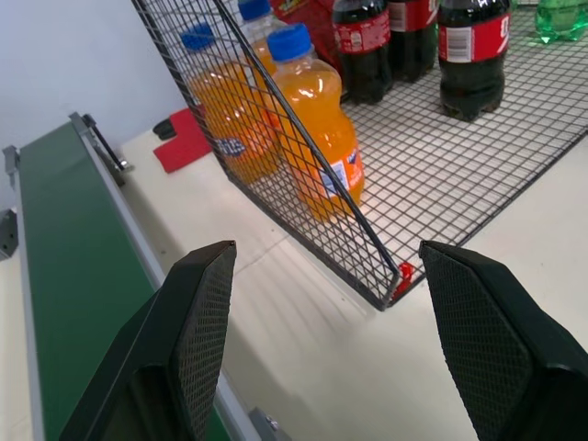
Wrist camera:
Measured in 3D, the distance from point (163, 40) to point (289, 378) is 294mm.
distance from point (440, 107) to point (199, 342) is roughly 413mm
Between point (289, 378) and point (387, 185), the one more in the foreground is point (289, 378).
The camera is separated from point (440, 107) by 408mm.
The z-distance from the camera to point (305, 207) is 351mm.
